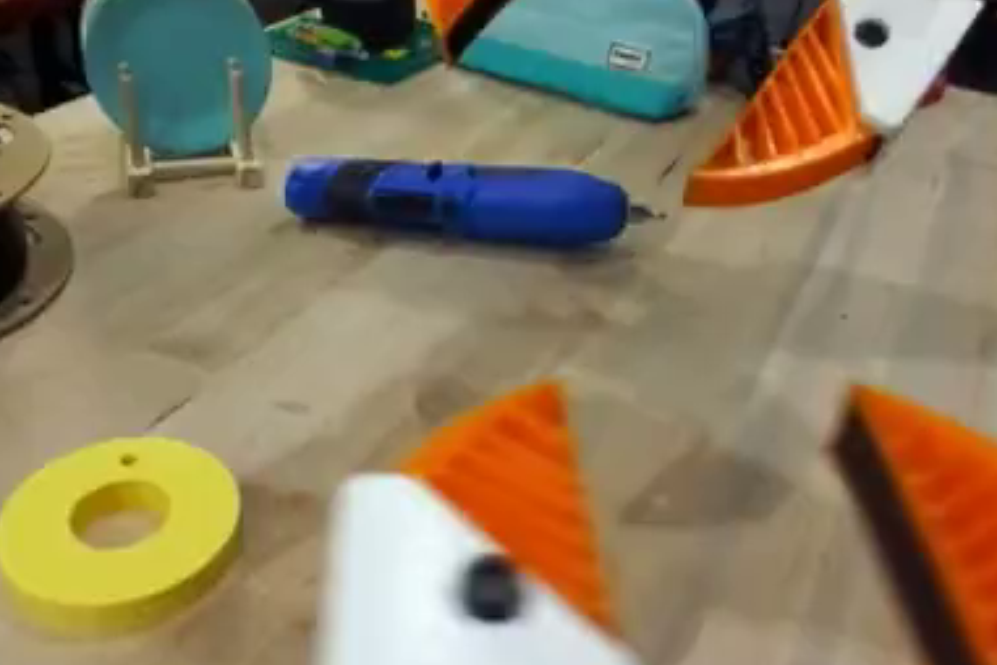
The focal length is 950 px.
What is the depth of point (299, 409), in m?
0.443
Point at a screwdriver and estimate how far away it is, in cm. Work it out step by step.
Pixel: (454, 200)
Endpoints: (286, 188), (628, 214)
Size in the image = sqrt((628 - 286)^2 + (214 - 188)^2) = 343 px
True size ≈ 20.3 cm
Distance = focal length * true size / size in the image = 950 * 20.3 / 343 = 56.2 cm
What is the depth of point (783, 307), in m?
0.543
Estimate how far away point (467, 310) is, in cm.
52.0
